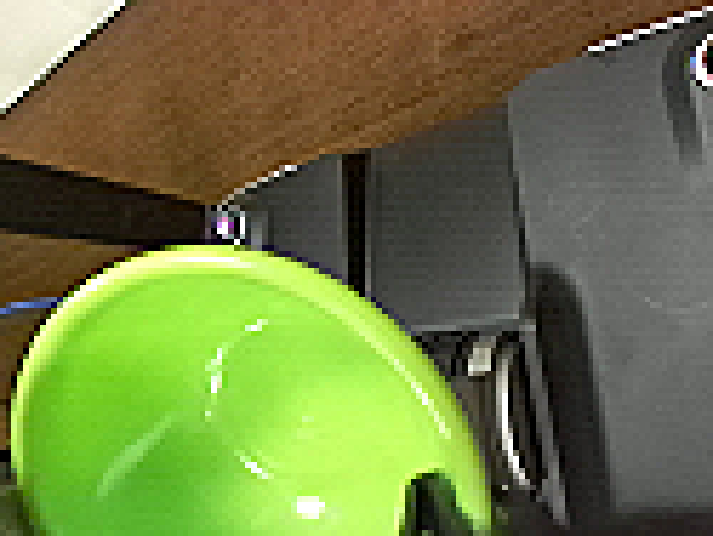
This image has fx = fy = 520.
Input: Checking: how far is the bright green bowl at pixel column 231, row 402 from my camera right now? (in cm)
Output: It's about 16.0 cm away.
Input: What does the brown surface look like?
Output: The brown surface looks like wood with a visible grain.
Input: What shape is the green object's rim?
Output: The green object's rim is rounded, like a circle or an oval.
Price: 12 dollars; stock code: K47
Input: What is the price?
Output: The price is 12 dollars.
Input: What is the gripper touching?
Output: The dark gripper tip at the bottom appears to be touching a bright green bowl.
